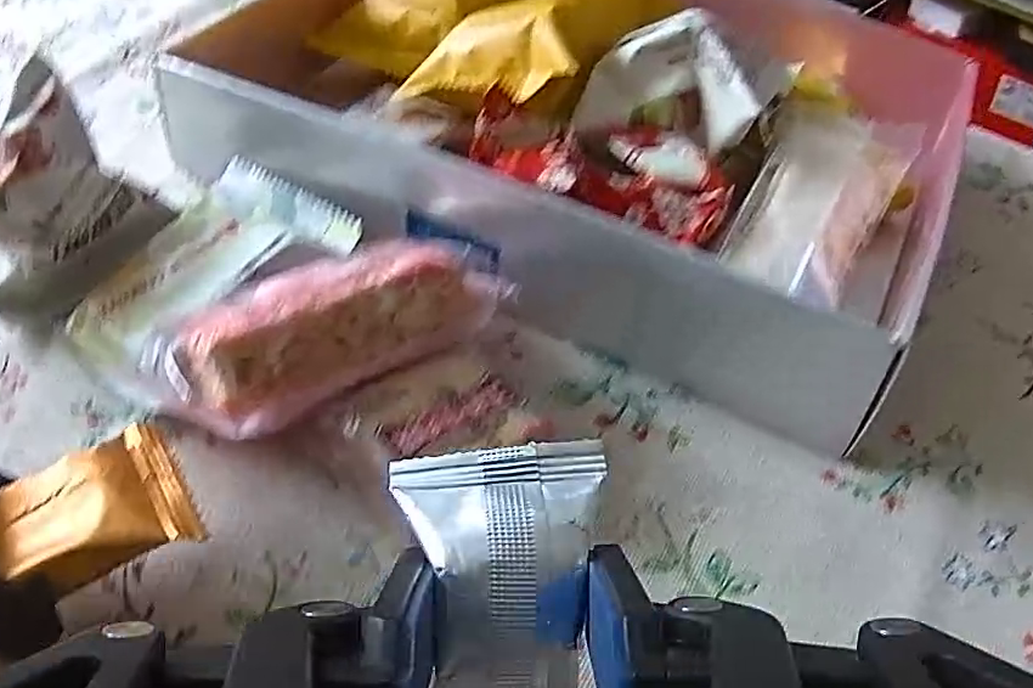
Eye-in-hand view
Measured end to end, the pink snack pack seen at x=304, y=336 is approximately 8 cm.
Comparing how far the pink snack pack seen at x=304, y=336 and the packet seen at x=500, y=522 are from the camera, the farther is the pink snack pack.
